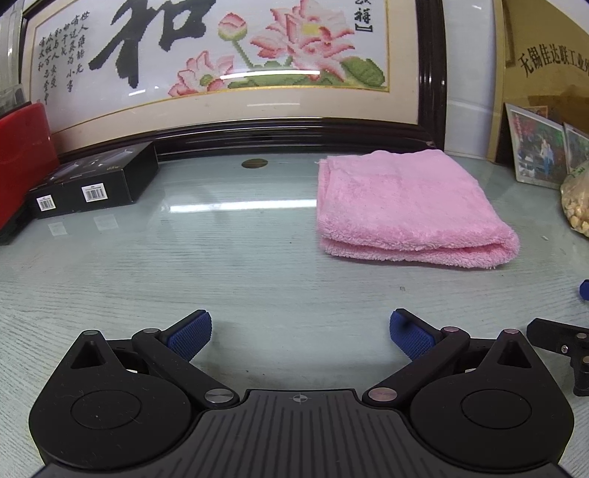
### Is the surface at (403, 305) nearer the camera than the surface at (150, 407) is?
No

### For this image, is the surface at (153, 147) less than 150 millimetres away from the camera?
No

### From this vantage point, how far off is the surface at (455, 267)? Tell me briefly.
Close to 193 millimetres.

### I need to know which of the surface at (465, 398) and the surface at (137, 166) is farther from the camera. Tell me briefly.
It's the surface at (137, 166).

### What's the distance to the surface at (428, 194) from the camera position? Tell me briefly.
The surface at (428, 194) sits about 222 millimetres away.

